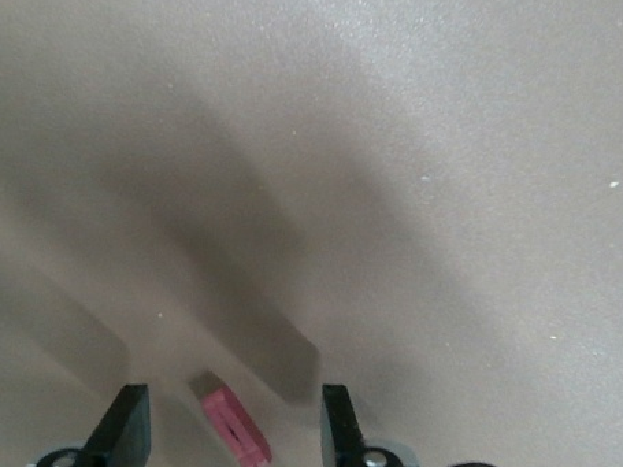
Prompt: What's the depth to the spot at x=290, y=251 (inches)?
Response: 5.9 inches.

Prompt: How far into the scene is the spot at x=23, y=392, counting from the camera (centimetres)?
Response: The spot at x=23, y=392 sits about 15.9 centimetres away.

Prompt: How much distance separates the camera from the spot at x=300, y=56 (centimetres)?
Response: Approximately 13.6 centimetres.

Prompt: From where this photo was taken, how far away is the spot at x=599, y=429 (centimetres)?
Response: Depth: 17.3 centimetres.

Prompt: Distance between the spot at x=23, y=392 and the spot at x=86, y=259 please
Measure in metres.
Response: Just about 0.050 metres.

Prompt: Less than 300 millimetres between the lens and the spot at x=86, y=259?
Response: Yes

